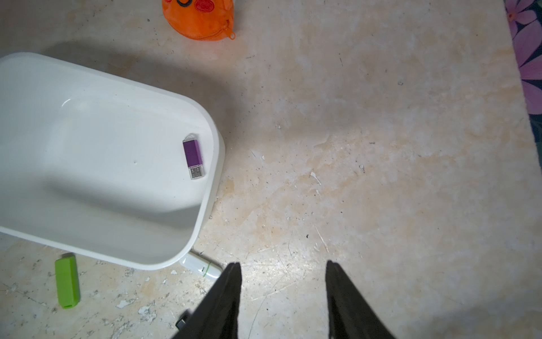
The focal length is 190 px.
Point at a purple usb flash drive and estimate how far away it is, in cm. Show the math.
Position in the image: (190, 145)
Edge pixels: (188, 135), (197, 178)
Span in the image = √((197 - 188)² + (178 - 135)²) = 44 px
Real span ≈ 5.4 cm
Distance = focal length · real span / span in the image = 190 · 5.4 / 44 = 23.3 cm
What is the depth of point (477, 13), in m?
0.262
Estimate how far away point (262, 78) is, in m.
0.256
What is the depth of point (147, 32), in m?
0.254
